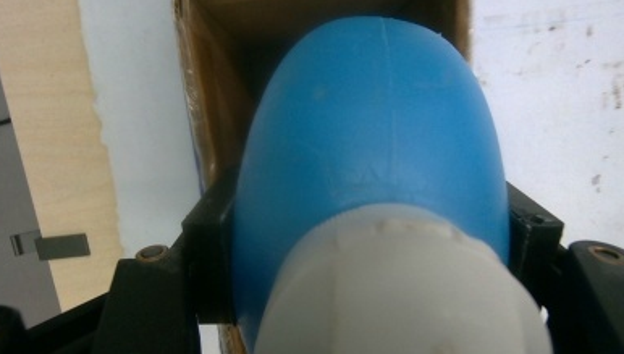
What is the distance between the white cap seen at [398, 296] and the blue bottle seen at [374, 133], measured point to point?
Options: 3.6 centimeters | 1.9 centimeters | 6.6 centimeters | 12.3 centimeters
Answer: 3.6 centimeters
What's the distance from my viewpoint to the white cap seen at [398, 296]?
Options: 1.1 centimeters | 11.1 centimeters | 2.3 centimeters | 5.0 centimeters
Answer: 5.0 centimeters
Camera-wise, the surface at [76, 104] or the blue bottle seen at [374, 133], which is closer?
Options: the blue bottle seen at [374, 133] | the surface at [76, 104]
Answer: the blue bottle seen at [374, 133]
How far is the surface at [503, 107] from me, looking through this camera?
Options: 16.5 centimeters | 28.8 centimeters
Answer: 28.8 centimeters
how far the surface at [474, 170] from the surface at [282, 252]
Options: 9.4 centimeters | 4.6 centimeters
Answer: 4.6 centimeters
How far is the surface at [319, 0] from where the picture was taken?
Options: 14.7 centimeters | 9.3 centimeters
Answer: 14.7 centimeters
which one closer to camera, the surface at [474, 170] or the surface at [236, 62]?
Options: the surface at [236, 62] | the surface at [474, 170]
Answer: the surface at [474, 170]
